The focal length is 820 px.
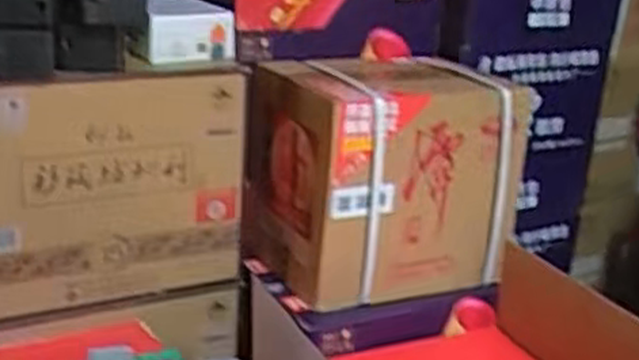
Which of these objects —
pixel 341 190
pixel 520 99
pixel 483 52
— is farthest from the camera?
pixel 483 52

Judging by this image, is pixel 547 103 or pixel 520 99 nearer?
pixel 520 99

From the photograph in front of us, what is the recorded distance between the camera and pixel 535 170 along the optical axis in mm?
1442

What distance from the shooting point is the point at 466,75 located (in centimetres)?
112.1

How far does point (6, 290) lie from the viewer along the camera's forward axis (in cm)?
100.9

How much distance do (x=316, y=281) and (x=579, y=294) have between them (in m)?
0.327

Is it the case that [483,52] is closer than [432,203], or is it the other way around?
[432,203]

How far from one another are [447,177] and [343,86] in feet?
0.626

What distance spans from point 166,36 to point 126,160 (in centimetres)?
17.3

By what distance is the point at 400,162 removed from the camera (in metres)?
1.066

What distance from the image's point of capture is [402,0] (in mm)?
1251

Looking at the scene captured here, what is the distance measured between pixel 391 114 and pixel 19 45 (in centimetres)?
45.2

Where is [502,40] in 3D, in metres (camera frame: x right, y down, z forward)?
(0.294, -0.225, 1.339)

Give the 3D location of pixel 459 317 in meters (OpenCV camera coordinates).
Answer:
(0.194, 0.191, 1.155)

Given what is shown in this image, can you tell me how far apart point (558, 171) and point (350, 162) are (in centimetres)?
56.8

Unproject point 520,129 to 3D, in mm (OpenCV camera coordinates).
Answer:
(278, -70, 1154)

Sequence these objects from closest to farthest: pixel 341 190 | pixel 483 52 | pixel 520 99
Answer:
pixel 341 190, pixel 520 99, pixel 483 52

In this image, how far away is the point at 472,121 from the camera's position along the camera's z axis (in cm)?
109.5

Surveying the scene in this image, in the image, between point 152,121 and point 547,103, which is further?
point 547,103

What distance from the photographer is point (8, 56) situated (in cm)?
93.1

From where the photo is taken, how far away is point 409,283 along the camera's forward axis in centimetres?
113.7

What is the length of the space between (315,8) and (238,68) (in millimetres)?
173

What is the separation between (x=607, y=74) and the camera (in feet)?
4.813
